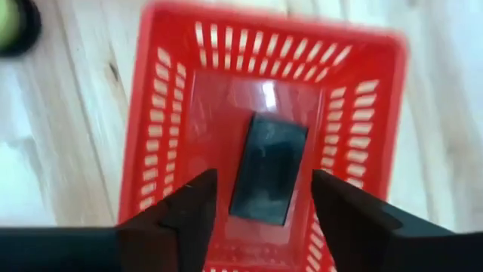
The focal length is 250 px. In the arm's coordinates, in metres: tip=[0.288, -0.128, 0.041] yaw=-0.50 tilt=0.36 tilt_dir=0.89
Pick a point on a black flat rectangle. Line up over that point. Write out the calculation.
Black flat rectangle: pixel (268, 170)
Where the gripper would land: (255, 169)
Gap right in the picture ≈ 0.007 m
Gap up in the picture ≈ -0.001 m
Picture right, in the arm's axes = (cos(yaw), sin(yaw)) = (cos(-0.50), sin(-0.50)) = (0.878, -0.479)
Picture up, in the arm's axes = (-sin(yaw), cos(yaw)) = (0.479, 0.878)
Move = gap right × picture right + gap up × picture up = 0.007 × (0.878, -0.479) + (-0.001) × (0.479, 0.878) = (0.006, -0.004) m
New position = tip + move = (0.288, -0.128) + (0.006, -0.004) = (0.294, -0.132) m
Distance to move = √(0.006² + (-0.004)²) = 0.007 m
Lined up before moving (within 0.02 m)? 0.007 < 0.02, so yes
